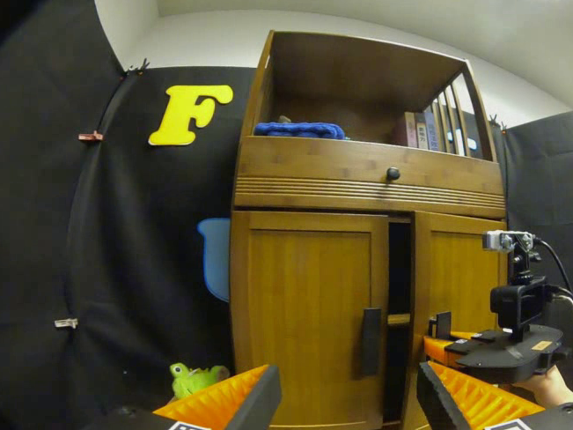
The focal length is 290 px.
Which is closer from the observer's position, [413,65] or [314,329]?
[314,329]

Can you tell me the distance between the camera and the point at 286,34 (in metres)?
0.662

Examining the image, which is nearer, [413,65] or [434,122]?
[413,65]

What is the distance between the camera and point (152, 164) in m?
0.943

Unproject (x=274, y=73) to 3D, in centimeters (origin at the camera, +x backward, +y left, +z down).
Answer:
(-83.4, 6.4, -53.2)

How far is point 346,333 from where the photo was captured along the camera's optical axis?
0.466 metres

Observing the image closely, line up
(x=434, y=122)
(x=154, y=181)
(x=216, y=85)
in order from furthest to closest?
(x=216, y=85)
(x=154, y=181)
(x=434, y=122)

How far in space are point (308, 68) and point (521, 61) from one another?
2058mm

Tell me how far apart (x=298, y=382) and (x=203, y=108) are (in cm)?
106.6

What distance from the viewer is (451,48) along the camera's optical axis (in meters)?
1.410

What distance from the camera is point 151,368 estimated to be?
2.683 feet

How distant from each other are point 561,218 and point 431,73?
0.991m

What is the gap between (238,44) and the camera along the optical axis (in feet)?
3.791

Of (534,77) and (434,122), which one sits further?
(534,77)

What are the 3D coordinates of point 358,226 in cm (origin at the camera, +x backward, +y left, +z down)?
(-49.9, -13.1, 2.2)

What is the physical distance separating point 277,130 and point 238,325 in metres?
0.450

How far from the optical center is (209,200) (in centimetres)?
95.7

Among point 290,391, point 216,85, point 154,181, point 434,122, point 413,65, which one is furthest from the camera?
point 216,85

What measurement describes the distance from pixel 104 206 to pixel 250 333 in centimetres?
78.2

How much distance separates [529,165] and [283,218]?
141.7 centimetres

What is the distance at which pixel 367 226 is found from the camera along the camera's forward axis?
19.62 inches

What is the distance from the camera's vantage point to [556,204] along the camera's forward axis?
0.888m

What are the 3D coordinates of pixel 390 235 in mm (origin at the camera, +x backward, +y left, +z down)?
(-524, -203, 45)
